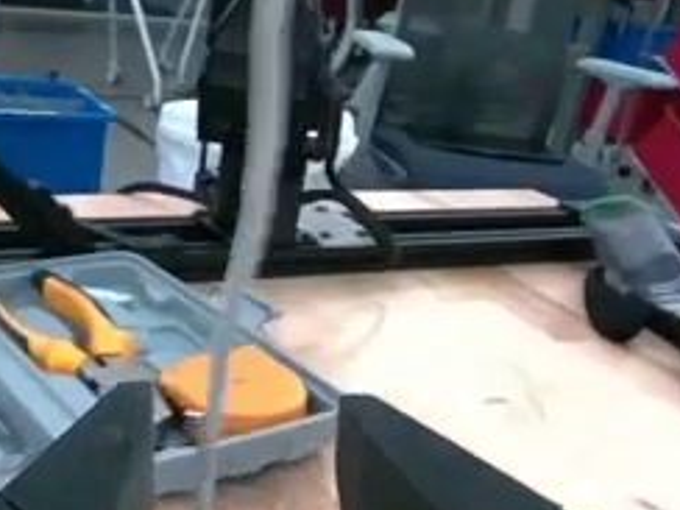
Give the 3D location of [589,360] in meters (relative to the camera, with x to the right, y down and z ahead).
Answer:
(0.142, 0.063, 0.565)

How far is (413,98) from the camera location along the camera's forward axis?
8.024ft

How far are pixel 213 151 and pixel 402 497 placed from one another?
0.52 metres

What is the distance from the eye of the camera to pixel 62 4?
4.63 metres

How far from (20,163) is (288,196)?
1.39m

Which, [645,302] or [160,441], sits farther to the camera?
[645,302]

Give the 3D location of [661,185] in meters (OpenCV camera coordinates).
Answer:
(1.055, -0.233, 3.293)

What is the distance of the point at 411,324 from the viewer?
56.6 centimetres

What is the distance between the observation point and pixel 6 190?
0.48 m

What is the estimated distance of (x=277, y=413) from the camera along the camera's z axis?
37.9cm

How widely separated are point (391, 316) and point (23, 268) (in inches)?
8.97

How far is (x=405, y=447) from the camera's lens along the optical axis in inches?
3.56

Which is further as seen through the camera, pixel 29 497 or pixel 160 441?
pixel 160 441

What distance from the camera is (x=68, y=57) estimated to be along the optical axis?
4555mm

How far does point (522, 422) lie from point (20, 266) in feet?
0.90

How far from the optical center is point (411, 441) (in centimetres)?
9.1

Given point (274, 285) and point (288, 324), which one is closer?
point (288, 324)

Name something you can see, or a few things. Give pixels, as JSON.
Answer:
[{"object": "cord", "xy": [257, 185]}]
